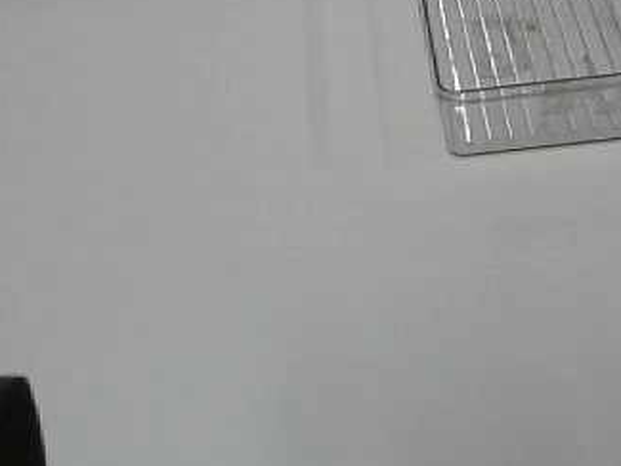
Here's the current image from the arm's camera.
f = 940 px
Which of these is closer to the viewer: the spot at pixel (390, 447) or the spot at pixel (203, 111)? Answer: The spot at pixel (390, 447) is in front.
which one is more distant the spot at pixel (232, 79) or the spot at pixel (467, 428) Answer: The spot at pixel (232, 79).
what is distance of the spot at pixel (182, 169) to the camera
I need it in meters. Roughly is fine. Answer: Estimated at 0.49 m.
What is the distance between the spot at pixel (203, 111) and the spot at pixel (467, 428), measured point to point, in meters? Roughly is fine. Answer: ~0.23 m
